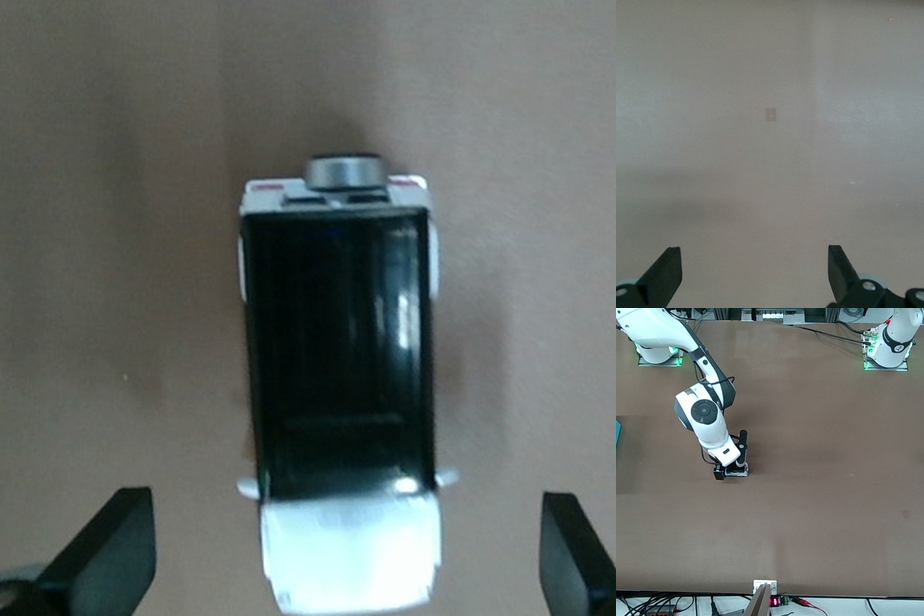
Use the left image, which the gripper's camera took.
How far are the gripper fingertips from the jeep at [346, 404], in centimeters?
2.8 cm

